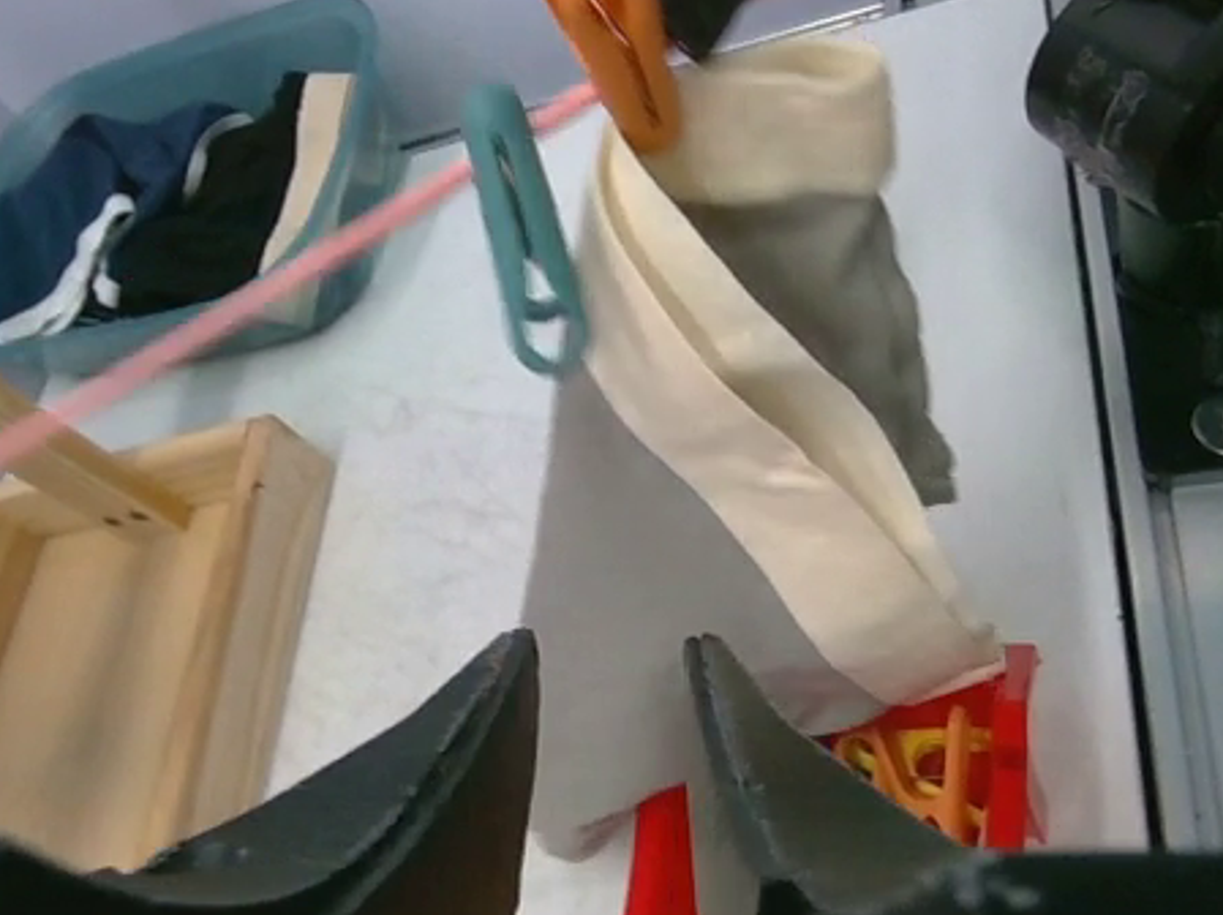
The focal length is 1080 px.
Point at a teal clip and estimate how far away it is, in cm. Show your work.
Pixel: (521, 219)
Opposite edges: (489, 238), (556, 222)
Size in the image = √((556 - 489)² + (238 - 222)²) = 69 px
Real size ≈ 1.3 cm
Depth = focal length × real size / size in the image = 1080 × 1.3 / 69 = 20.3 cm
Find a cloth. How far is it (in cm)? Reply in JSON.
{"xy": [42, 232], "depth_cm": 75.0}
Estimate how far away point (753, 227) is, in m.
0.229
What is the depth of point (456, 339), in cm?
61.6
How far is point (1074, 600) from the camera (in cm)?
40.4
